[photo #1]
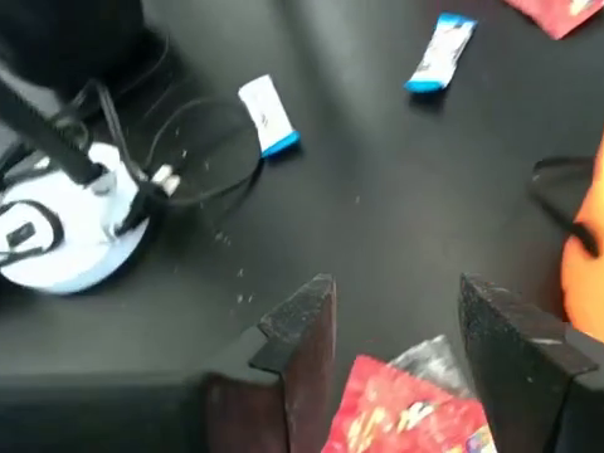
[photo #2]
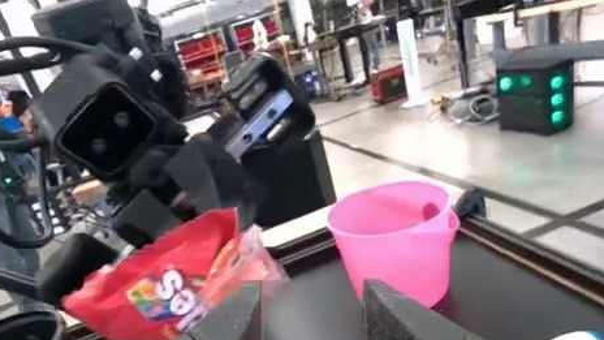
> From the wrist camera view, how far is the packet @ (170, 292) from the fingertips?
approximately 60 millimeters
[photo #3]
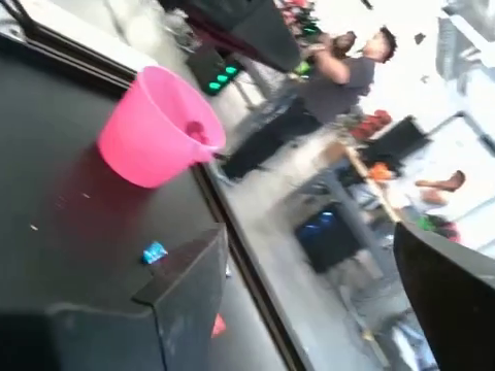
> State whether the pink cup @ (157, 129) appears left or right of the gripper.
left
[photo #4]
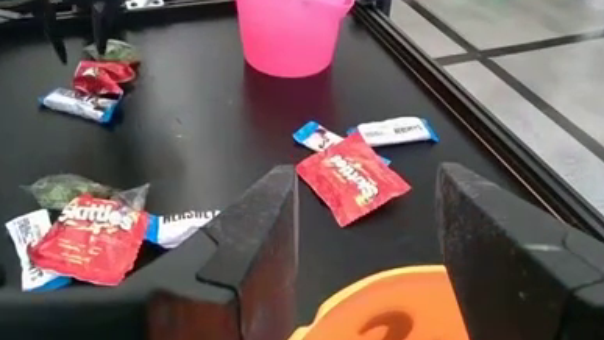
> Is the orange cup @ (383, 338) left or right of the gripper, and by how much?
right: 23 millimeters
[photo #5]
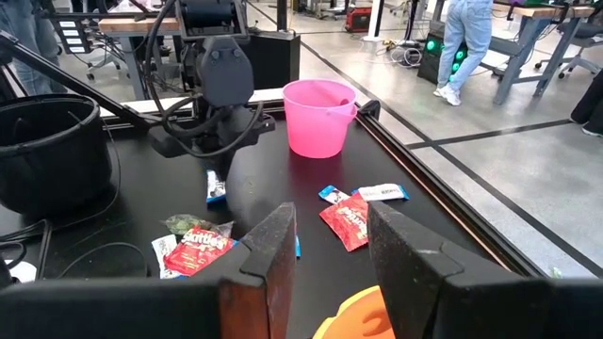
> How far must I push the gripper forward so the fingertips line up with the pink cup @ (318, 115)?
approximately 443 millimeters
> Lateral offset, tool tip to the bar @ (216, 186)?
left: 153 millimeters
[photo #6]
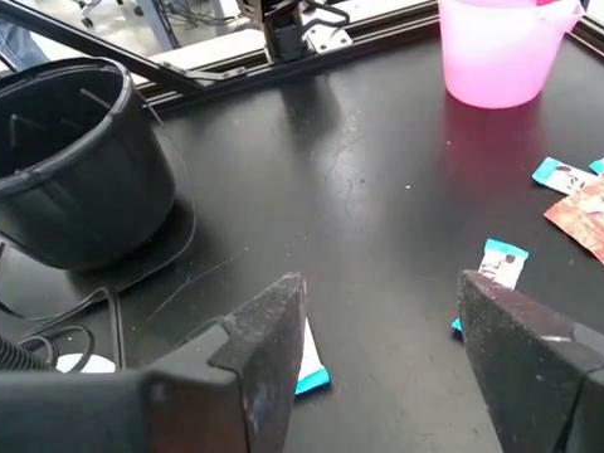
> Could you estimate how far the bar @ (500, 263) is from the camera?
approximately 325 millimeters
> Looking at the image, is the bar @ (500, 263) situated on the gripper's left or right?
right
